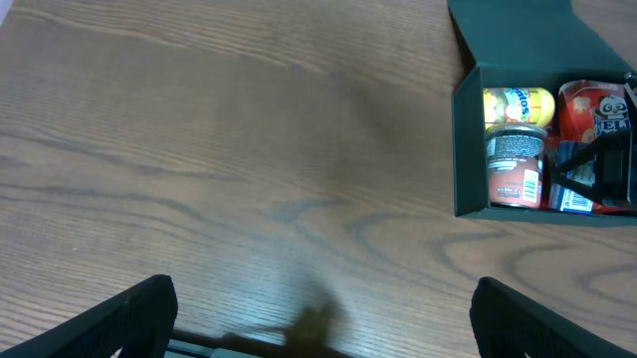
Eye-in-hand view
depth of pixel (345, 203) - 435 millimeters
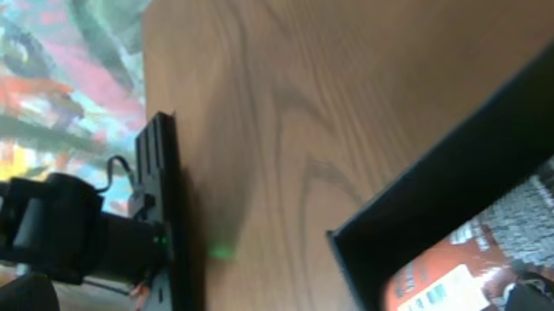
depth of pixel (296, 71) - 444 millimeters
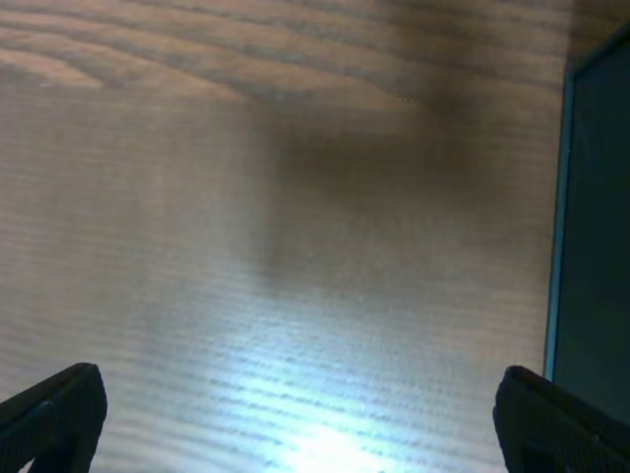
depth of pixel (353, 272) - 199 millimeters
